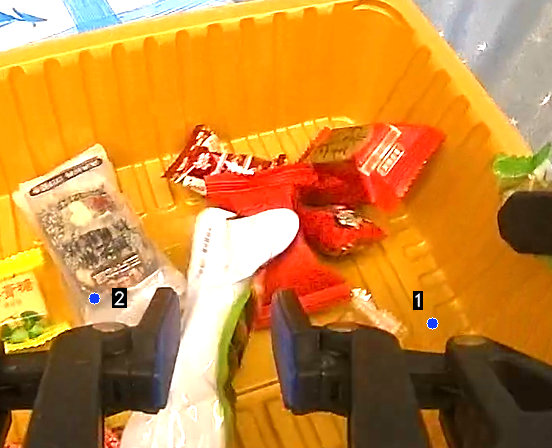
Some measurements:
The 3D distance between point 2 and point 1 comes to 146 mm.
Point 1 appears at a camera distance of 256 mm.
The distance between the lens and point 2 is 218 mm.
